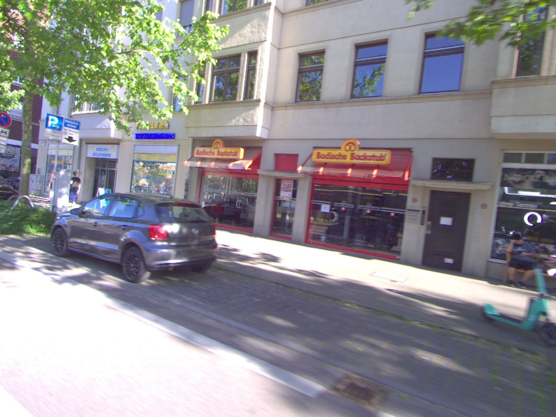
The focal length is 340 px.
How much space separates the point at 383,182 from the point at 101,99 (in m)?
8.63

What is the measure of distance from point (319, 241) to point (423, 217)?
16.5ft

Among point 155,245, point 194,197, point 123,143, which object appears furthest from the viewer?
point 123,143

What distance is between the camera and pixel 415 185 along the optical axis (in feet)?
32.7

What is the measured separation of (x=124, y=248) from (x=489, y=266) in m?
8.91

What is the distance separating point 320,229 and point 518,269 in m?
7.84

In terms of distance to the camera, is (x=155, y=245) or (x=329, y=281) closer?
(x=155, y=245)

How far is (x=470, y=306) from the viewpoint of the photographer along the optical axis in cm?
618

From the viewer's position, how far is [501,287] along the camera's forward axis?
7.99 meters

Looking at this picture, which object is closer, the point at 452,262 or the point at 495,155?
the point at 495,155

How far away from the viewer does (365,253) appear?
1107 cm

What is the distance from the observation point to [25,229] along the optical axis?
31.5 feet

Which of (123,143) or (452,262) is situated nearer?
(452,262)

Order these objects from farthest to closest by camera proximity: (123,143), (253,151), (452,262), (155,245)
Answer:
(123,143) > (253,151) > (452,262) > (155,245)

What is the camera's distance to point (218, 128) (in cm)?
1397

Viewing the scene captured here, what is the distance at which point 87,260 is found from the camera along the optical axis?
23.9 ft

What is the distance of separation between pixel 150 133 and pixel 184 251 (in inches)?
525

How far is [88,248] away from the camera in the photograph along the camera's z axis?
663 centimetres

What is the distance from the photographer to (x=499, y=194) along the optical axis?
9014 millimetres

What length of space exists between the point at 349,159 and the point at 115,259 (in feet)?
23.4

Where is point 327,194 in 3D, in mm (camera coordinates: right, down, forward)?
(2887, -783, 19839)

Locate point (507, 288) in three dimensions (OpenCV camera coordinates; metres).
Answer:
(5.54, 1.87, 7.96)

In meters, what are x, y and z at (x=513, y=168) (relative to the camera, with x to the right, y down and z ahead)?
(6.28, -1.02, 8.84)
